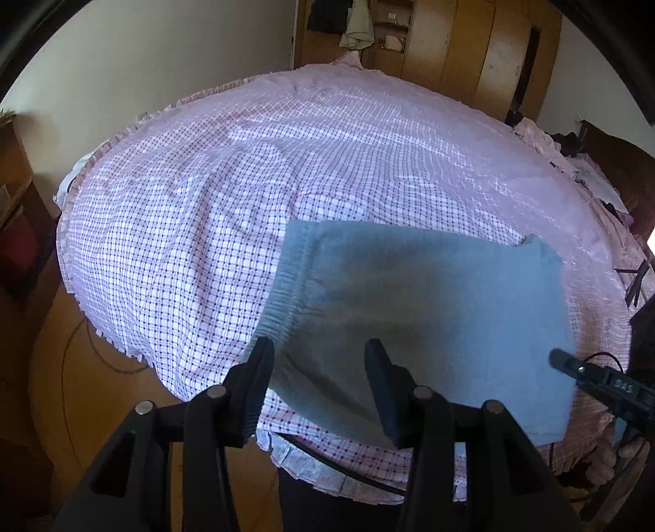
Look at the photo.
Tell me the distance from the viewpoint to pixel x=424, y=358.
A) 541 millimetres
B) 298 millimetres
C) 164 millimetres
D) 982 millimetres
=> C
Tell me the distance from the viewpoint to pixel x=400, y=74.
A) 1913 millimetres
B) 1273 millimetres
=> A
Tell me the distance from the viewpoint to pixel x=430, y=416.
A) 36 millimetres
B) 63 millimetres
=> B
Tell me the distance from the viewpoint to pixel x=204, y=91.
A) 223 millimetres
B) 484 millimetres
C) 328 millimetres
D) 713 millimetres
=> B
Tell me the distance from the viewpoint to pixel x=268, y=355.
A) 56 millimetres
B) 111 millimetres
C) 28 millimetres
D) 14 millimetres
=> B
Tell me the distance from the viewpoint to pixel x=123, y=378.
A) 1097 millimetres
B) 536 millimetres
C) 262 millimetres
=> B
